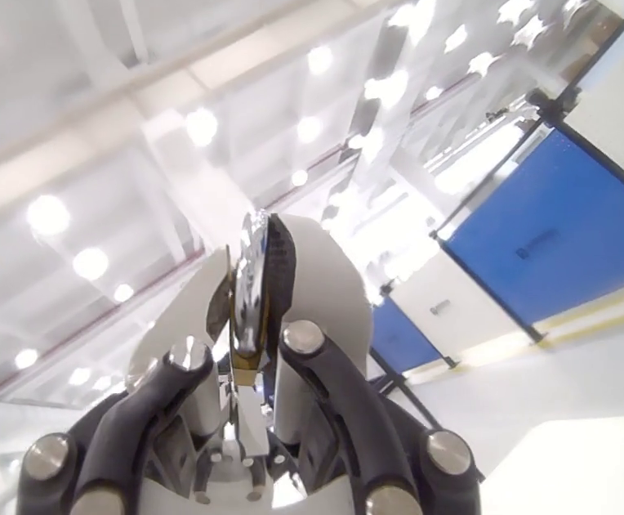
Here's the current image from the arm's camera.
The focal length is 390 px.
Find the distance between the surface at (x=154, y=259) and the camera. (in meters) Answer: around 5.777 m
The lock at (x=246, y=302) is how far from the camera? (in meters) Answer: around 0.124 m
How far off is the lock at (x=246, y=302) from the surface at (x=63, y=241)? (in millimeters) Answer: around 4985 mm
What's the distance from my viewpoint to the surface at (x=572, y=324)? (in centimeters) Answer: around 280.2 cm
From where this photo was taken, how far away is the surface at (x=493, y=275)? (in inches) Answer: around 121.4 in
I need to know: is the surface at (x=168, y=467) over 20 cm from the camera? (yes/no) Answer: no
